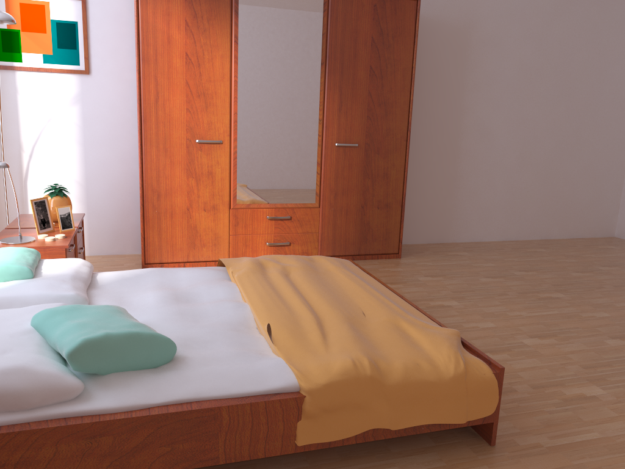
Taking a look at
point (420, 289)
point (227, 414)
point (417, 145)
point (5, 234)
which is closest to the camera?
point (227, 414)

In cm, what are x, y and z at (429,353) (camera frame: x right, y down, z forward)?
(40, 41, 186)

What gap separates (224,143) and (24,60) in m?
1.47

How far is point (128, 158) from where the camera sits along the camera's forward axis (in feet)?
13.3

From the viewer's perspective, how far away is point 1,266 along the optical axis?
7.20ft

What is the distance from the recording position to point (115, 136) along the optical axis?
13.1 feet

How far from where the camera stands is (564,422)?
6.75 feet

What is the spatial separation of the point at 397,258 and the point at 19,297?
9.71 ft

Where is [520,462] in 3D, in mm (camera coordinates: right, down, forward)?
(695, 760, 1805)

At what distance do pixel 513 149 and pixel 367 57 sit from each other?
1.90m

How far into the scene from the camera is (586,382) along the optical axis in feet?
7.84

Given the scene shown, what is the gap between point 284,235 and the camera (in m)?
4.08

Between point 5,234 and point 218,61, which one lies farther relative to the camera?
point 218,61

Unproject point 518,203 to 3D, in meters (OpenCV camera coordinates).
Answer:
(1.98, -0.30, 5.20)

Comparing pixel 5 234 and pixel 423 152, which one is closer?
pixel 5 234

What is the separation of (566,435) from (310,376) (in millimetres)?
1026

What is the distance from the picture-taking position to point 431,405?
1.75 metres

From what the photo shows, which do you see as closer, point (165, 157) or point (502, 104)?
point (165, 157)

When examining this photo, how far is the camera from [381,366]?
174 centimetres

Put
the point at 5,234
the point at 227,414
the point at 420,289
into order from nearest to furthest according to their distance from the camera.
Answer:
the point at 227,414 < the point at 5,234 < the point at 420,289

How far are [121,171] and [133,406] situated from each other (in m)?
2.88

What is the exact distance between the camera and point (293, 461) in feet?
5.77

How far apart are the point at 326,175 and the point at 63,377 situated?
282 cm
